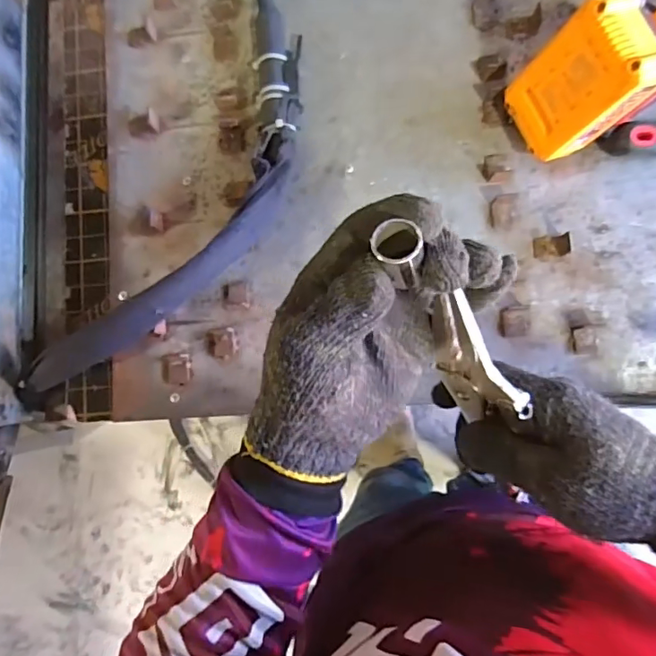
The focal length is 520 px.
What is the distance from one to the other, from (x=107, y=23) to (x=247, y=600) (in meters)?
0.545

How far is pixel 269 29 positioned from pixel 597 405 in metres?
0.435

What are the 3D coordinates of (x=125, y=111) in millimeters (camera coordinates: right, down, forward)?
(-204, -218, 510)

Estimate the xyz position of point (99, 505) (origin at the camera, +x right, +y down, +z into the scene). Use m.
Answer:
(-0.581, 0.449, 1.303)

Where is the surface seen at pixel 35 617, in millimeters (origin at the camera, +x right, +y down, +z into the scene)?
(-746, 735, 1310)

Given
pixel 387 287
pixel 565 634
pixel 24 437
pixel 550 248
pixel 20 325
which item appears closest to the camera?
pixel 387 287

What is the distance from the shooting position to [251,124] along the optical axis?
497 mm

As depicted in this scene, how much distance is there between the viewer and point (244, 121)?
0.497m

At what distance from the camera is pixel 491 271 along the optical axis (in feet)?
0.807

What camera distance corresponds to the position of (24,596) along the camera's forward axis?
1.328 meters

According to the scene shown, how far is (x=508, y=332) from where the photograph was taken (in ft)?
1.534

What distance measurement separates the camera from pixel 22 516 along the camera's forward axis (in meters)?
1.359

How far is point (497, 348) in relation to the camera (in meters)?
0.465

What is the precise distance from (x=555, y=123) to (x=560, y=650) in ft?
1.213

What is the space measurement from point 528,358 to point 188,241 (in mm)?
333

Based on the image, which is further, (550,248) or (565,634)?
(550,248)

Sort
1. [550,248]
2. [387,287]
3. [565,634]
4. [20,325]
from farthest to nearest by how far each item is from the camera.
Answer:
[20,325] > [550,248] > [565,634] > [387,287]

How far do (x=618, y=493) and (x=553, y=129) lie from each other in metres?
0.293

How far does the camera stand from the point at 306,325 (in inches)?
9.73

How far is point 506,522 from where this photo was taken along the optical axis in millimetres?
415

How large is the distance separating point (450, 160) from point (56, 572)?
4.607 ft

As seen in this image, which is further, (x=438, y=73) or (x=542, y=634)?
(x=438, y=73)
